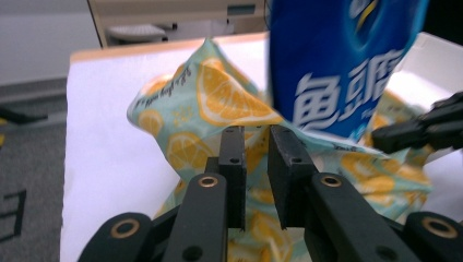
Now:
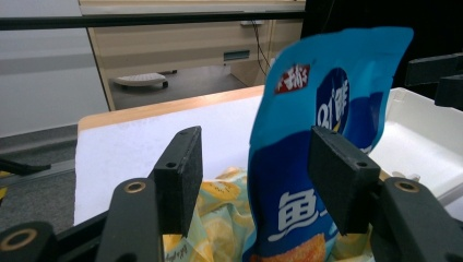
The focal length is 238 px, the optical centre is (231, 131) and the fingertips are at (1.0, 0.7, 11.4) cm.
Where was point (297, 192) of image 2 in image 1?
[320, 77]
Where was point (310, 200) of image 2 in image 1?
[333, 92]
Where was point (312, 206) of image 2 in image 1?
[333, 103]
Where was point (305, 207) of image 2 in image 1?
[325, 102]
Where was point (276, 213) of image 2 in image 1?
[292, 100]
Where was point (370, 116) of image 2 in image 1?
[406, 11]
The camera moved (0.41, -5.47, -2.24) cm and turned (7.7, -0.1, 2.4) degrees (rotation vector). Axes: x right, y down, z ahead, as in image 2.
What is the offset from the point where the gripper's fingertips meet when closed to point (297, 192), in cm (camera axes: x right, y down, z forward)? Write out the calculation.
Same point in image 1: (320, 77)
Lens distortion: small
With the camera's turn undone = (320, 77) rotated by (-7.7, 0.1, -2.4) degrees = (317, 106)
Disparity in y = 106 − 192 = -86 px
Pixels from centre = 106 − 131 = -25 px
Depth = (focal length × move down − pixels from centre × move ahead) / disparity = (238 × (-5.47) − (-25) × (-2.24)) / (-86) = (-1301.86 − 56) / (-86) = -1357.86 / (-86) = 15.8 cm
Right of the camera = (x − centre x) × depth / focal length = (297 − 231) × 15.8 / 238 = 4.4 cm
Down from the camera = (y − centre y) × depth / focal length = (192 − 131) × 15.8 / 238 = 4.0 cm
Offset = (right, down, depth) − fingertips = (4.4, 4.0, 15.8) − (1.0, 0.7, 11.4) = (3.4, 3.3, 4.4) cm
Between the fingers? no
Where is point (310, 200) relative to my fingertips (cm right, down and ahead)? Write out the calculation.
Same point in image 1: (333, 92)
Lens distortion: small
With the camera's turn undone = (333, 92) rotated by (-7.7, 0.1, -2.4) degrees = (331, 120)
Disparity in y = 120 − 200 = -80 px
Pixels from centre = 120 − 131 = -11 px
Depth = (focal length × move down − pixels from centre × move ahead) / disparity = (238 × (-5.47) − (-11) × (-2.24)) / (-80) = (-1301.86 − 24.64) / (-80) = -1326.5 / (-80) = 16.6 cm
Right of the camera = (x − centre x) × depth / focal length = (310 − 231) × 16.6 / 238 = 5.5 cm
Down from the camera = (y − centre y) × depth / focal length = (200 − 131) × 16.6 / 238 = 4.8 cm
Offset = (right, down, depth) − fingertips = (5.5, 4.8, 16.6) − (1.0, 0.7, 11.4) = (4.5, 4.1, 5.2) cm
Between the fingers? no
